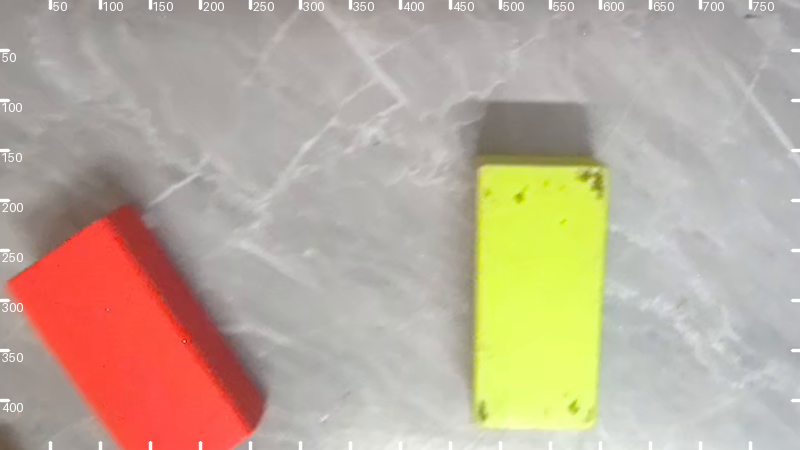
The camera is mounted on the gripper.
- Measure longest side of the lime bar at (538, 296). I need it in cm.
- About 6.0 centimetres
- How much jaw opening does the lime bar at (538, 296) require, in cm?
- About 3.0 centimetres
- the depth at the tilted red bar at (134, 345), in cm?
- About 16.7 centimetres
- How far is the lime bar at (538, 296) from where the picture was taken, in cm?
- About 16.4 centimetres
